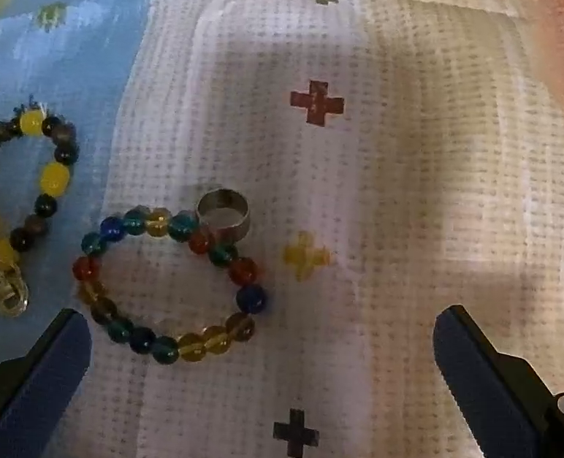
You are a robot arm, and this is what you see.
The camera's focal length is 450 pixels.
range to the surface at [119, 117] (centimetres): 17
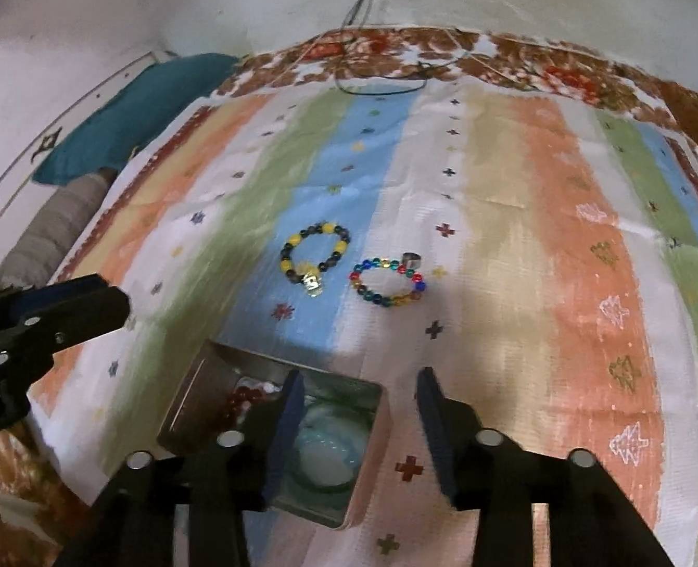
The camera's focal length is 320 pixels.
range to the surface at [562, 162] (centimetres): 37
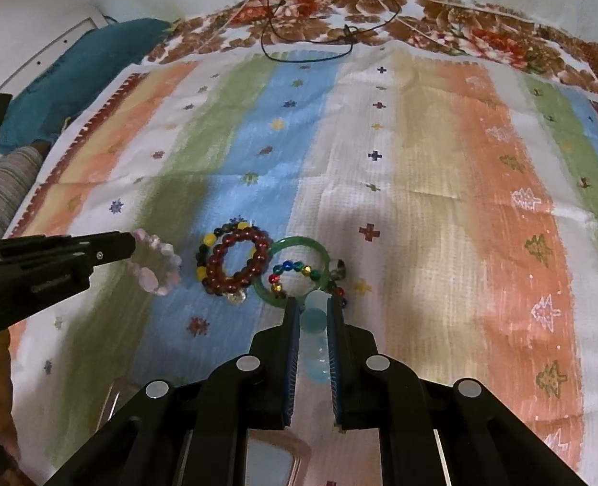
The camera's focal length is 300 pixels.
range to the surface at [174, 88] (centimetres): 52
